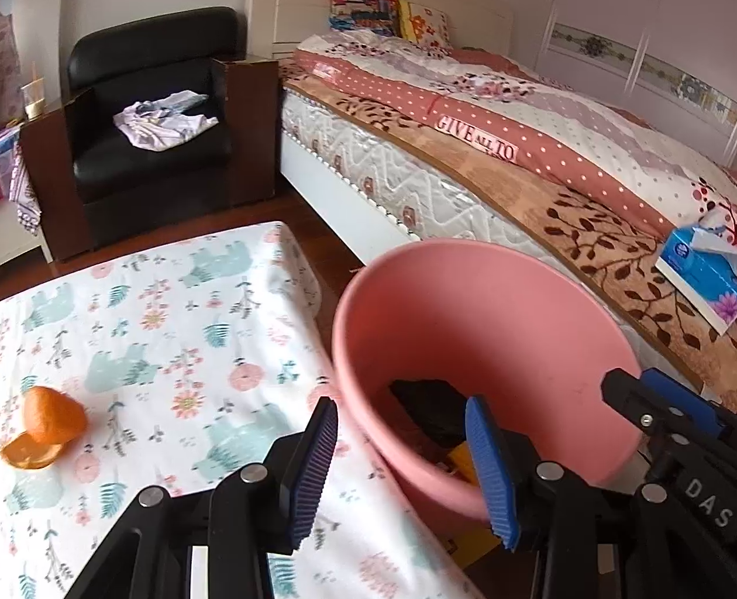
the surface at column 208, row 61 z-depth (mm) = 1199
camera proximity the surface at column 578, row 595 vs the surface at column 447, row 221 = surface at column 578, row 595
closest to lens, the surface at column 674, row 363 or the surface at column 617, row 493 = surface at column 617, row 493
camera range to the surface at column 198, row 295 (mm) = 268
the surface at column 643, row 346 distance to camera (mm) = 358
3D distance between the surface at column 198, row 295 and the surface at column 447, row 221 (mm) = 473
spatial distance the surface at column 643, row 346 to the surface at column 578, row 595 (mm) = 450
